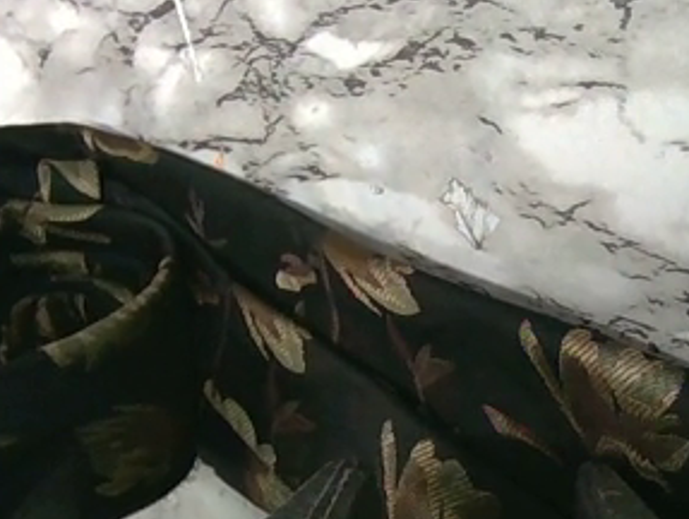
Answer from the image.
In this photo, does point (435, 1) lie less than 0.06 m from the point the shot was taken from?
no

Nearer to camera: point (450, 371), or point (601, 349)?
point (601, 349)

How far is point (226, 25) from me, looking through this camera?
roughly 0.191 m

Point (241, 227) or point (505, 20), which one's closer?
point (505, 20)

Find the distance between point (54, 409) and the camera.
roughly 0.175 m

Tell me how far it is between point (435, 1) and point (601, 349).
roughly 0.061 m

